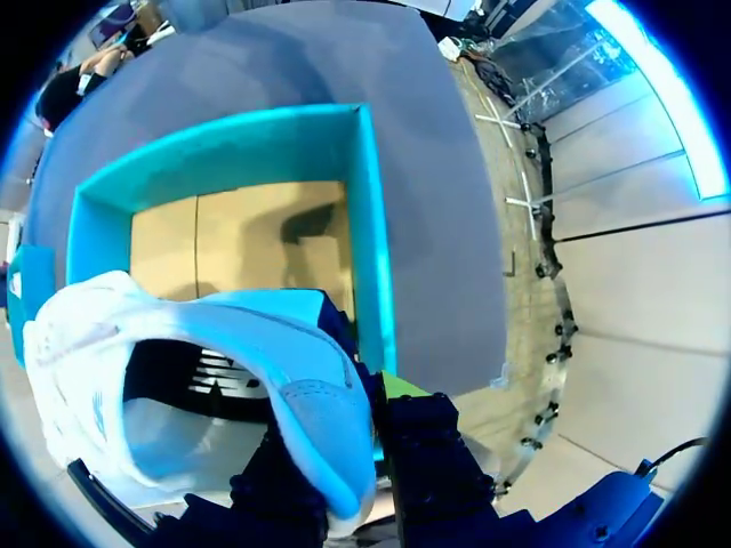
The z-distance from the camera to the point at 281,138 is 19 centimeters.
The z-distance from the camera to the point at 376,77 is 32 centimeters.
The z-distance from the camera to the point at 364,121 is 17 centimeters.
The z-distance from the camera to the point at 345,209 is 30 centimeters.
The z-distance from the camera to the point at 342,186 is 30 centimeters.
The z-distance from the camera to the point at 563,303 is 133 centimeters.
